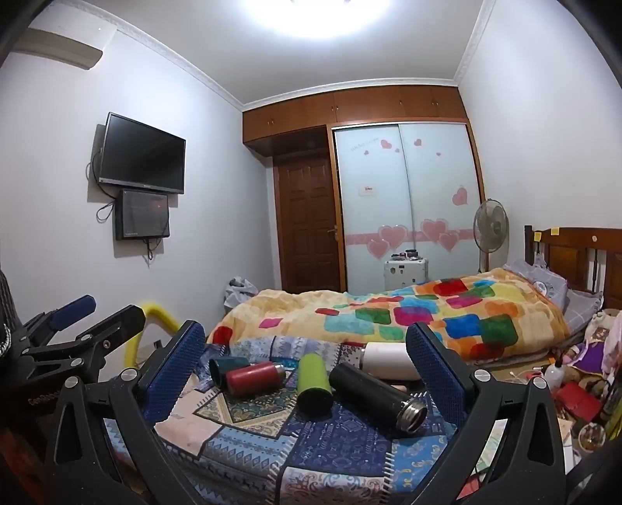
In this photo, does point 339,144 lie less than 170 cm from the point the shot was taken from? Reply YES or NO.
NO
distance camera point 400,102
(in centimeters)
About 198.0 cm
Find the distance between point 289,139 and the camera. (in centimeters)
About 256.4 cm
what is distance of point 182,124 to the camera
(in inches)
About 61.5 in
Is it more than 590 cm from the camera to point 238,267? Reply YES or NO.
NO
